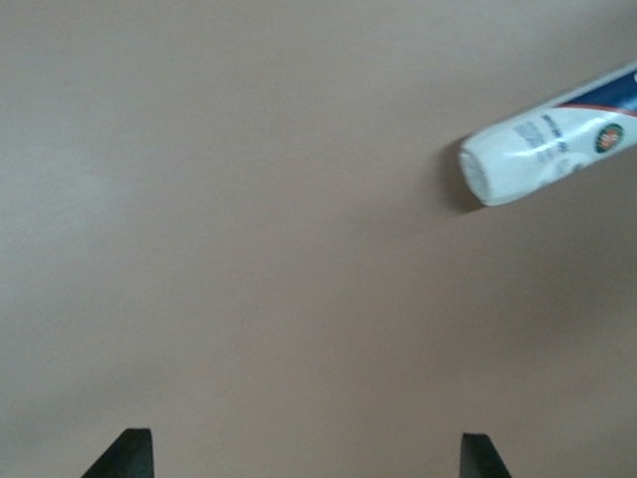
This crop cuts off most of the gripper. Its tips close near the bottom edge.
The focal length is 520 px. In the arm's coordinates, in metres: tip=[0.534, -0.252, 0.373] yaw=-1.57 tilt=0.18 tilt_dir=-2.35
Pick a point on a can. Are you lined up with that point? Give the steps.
Can: pixel (578, 131)
Going straight down, the gripper lands at: (282, 248)
Offset right in the picture ≈ 0.271 m
Offset up in the picture ≈ 0.111 m
Picture right, in the arm's axes = (cos(yaw), sin(yaw)) = (cos(-1.57), sin(-1.57)) = (0.001, -1.000)
Picture up, in the arm's axes = (-sin(yaw), cos(yaw)) = (1.000, 0.001)
Move = offset right * picture right + offset up * picture up = 0.271 * (0.001, -1.000) + 0.111 * (1.000, 0.001) = (0.111, -0.271) m
New position = tip + move = (0.534, -0.252) + (0.111, -0.271) = (0.645, -0.523) m
Length of the move = sqrt(0.111^2 + (-0.271)^2) = 0.293 m
Lined up (within 0.02 m)? 0.293 >= 0.02, so no
